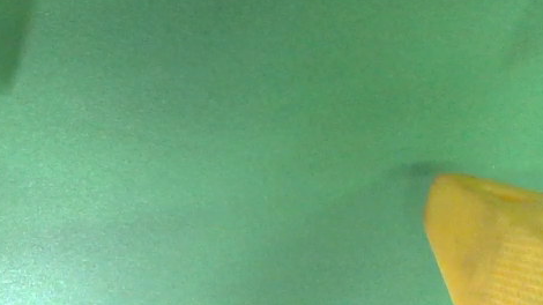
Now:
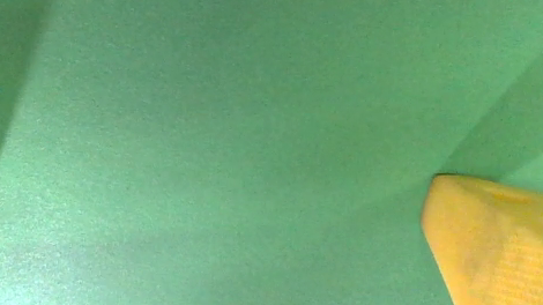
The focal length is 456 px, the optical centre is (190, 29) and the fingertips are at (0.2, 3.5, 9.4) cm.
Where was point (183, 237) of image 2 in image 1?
[185, 219]
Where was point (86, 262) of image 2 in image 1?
[93, 246]
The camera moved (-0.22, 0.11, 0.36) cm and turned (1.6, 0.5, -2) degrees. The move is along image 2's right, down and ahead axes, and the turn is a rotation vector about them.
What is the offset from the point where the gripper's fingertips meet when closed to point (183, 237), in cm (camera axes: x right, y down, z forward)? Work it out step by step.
In image 1: (185, 219)
Lens distortion: small
Corrected for the turn = (185, 219) rotated by (-1.6, -0.5, 2) degrees = (174, 234)
Shift in x = 174 - 183 = -9 px, too small to triangulate
Depth ~ 9.9 cm
Right of the camera = (x - centre x) * depth / focal length = (183 - 190) * 9.9 / 456 = -0.2 cm
Down from the camera = (y - centre y) * depth / focal length = (237 - 29) * 9.9 / 456 = 4.5 cm
Offset = (right, down, depth) - fingertips = (-0.2, 4.5, 9.9) - (0.2, 3.5, 9.4) = (-0.4, 1.0, 0.5) cm
Would the fingertips close on that exact spot? maybe
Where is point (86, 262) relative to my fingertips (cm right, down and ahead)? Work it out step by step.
In image 1: (93, 246)
Lens distortion: small
Corrected for the turn = (93, 246) rotated by (-1.6, -0.5, 2) degrees = (80, 259)
Shift in x = 80 - 86 = -6 px, too small to triangulate
Depth ~ 10.3 cm
Right of the camera = (x - centre x) * depth / focal length = (86 - 190) * 10.3 / 456 = -2.3 cm
Down from the camera = (y - centre y) * depth / focal length = (262 - 29) * 10.3 / 456 = 5.3 cm
Offset = (right, down, depth) - fingertips = (-2.3, 5.3, 10.3) - (0.2, 3.5, 9.4) = (-2.5, 1.8, 0.9) cm
Would the fingertips close on that exact spot? no
